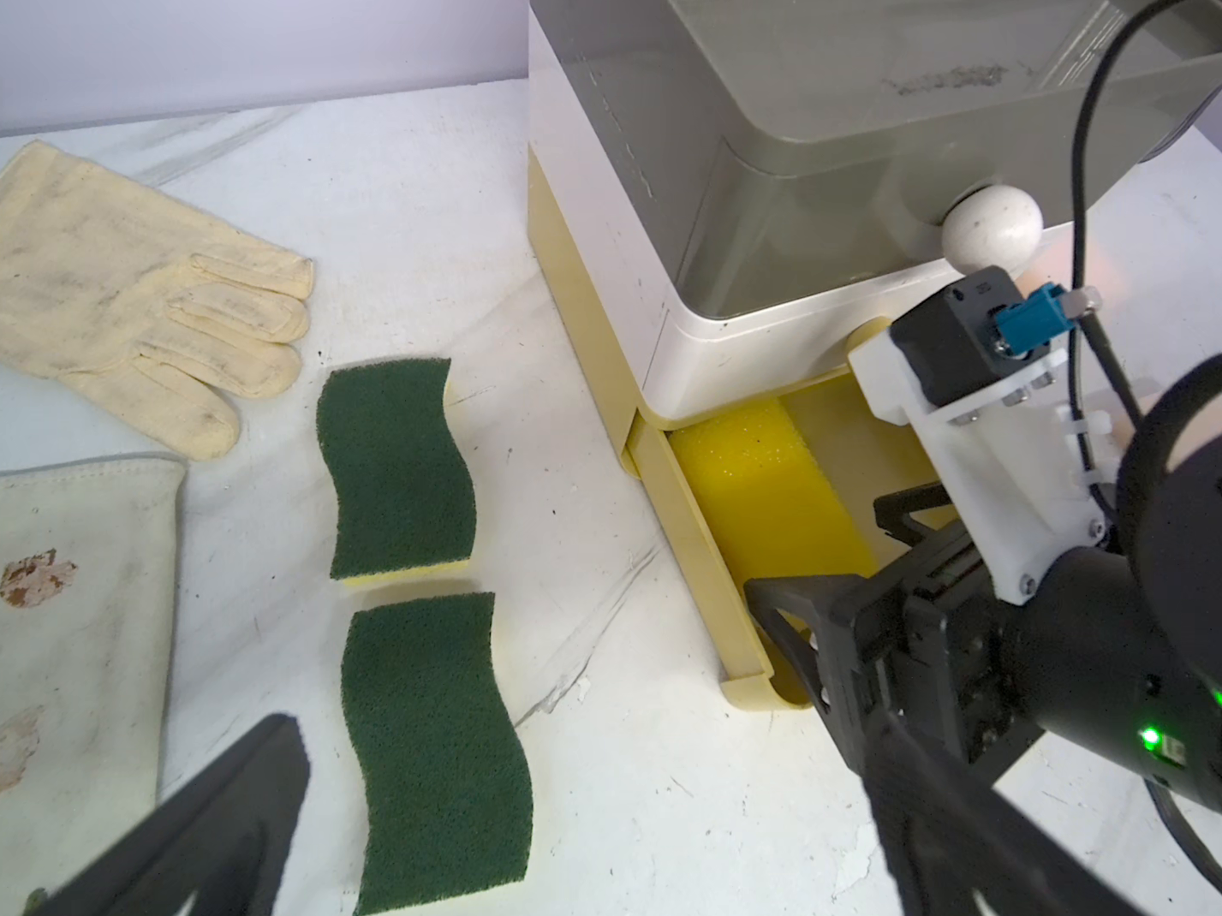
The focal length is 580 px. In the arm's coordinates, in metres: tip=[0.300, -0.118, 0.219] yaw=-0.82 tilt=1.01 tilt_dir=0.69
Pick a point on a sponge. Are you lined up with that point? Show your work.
Sponge: at (754, 484)
Where the gripper would land if it went straight down: (552, 770)
Gap right in the image ~ 0.105 m
Gap up in the image ~ 0.126 m
Image right, in the arm's axes = (cos(yaw), sin(yaw)) = (cos(-0.82), sin(-0.82)) = (0.682, -0.731)
Image up, in the arm's axes = (-sin(yaw), cos(yaw)) = (0.731, 0.682)
Move = gap right * image right + gap up * image up = 0.105 * (0.682, -0.731) + 0.126 * (0.731, 0.682) = (0.164, 0.009) m
New position = tip + move = (0.300, -0.118) + (0.164, 0.009) = (0.464, -0.109) m
Distance to move = sqrt(0.164**2 + 0.009**2) = 0.164 m
Lined up (within 0.02 m)? 0.164 >= 0.02, so no
